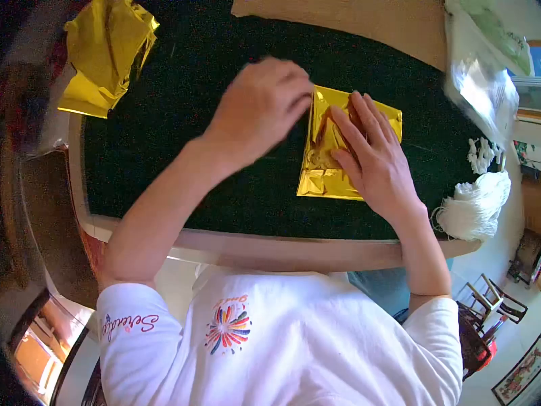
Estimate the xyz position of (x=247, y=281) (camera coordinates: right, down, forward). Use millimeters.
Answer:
(-30, 97, 244)

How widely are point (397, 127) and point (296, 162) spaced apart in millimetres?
150

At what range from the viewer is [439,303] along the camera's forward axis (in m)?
0.20

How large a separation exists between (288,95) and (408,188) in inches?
6.73

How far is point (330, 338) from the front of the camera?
19.2 centimetres

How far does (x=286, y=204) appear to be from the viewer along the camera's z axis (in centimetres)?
26.1

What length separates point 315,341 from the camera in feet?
0.62

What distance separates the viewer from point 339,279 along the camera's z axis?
0.28 meters

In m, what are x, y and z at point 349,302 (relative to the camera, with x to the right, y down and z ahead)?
(0.104, 0.135, 0.242)

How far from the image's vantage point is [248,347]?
0.17m

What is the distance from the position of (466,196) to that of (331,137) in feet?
0.91

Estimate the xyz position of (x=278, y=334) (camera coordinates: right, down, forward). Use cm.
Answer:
(0.5, 14.3, 19.3)

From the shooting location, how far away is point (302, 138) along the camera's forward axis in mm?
242

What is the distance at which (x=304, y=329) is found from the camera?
0.20m

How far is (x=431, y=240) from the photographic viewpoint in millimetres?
218
